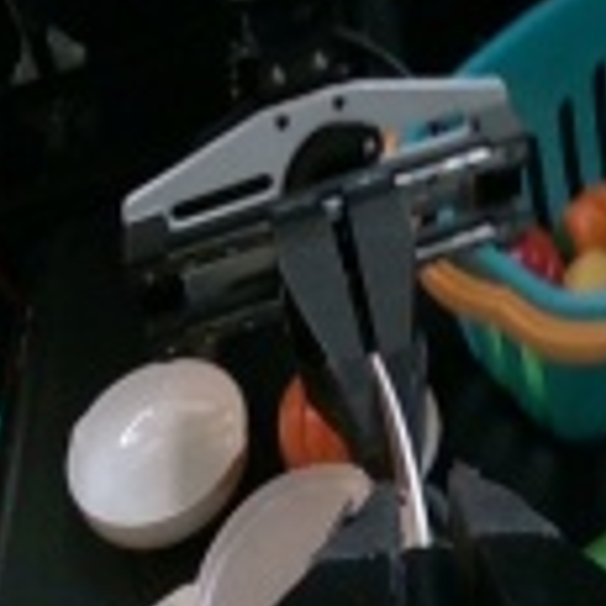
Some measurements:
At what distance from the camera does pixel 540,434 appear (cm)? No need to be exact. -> 48 centimetres.
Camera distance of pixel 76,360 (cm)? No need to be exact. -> 64 centimetres.
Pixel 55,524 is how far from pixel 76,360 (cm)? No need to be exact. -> 12 centimetres.
